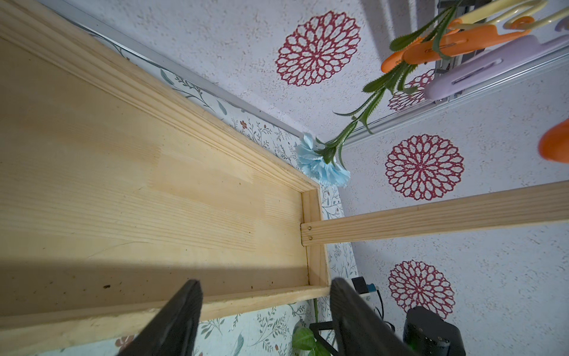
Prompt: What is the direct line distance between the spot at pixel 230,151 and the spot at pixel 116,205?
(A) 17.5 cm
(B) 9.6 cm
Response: A

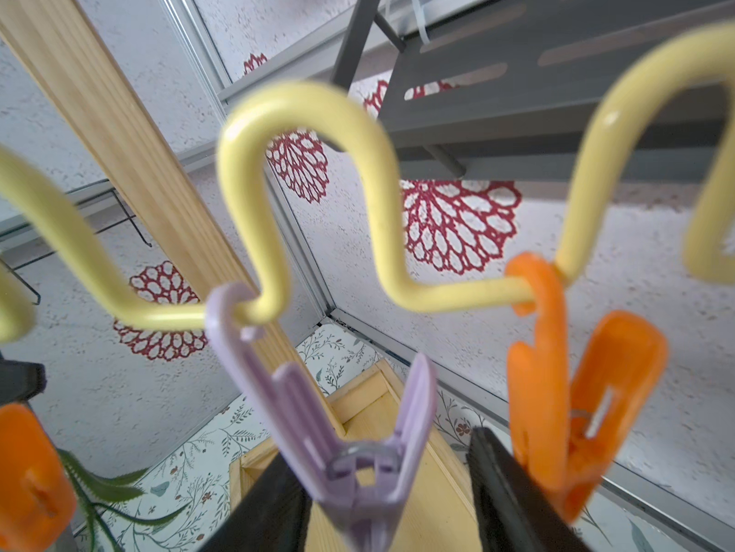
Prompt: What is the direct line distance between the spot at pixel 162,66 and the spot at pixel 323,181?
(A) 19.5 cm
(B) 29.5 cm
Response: B

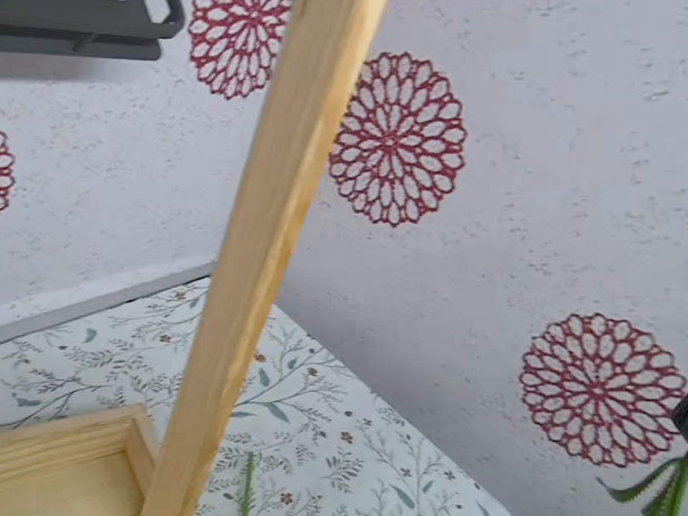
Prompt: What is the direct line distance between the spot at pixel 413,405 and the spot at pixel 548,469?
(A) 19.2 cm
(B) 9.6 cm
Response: A

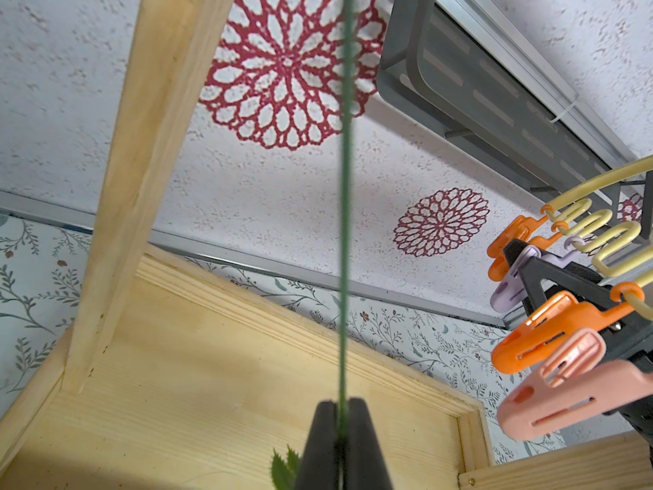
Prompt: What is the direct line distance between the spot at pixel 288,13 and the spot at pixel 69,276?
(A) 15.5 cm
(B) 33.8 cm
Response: B

